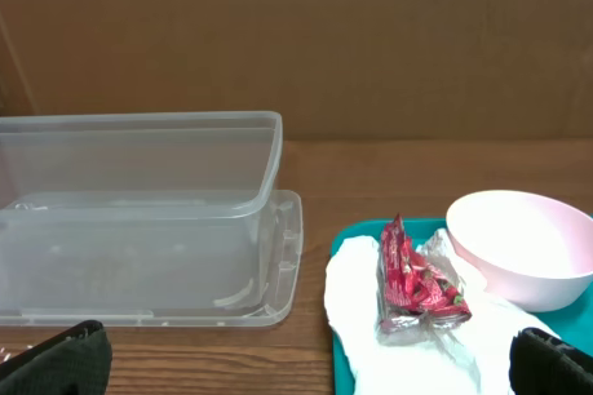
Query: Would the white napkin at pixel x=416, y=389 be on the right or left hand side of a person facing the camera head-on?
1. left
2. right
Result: 1.
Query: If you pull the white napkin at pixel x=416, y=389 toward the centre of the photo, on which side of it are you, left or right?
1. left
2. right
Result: 1.
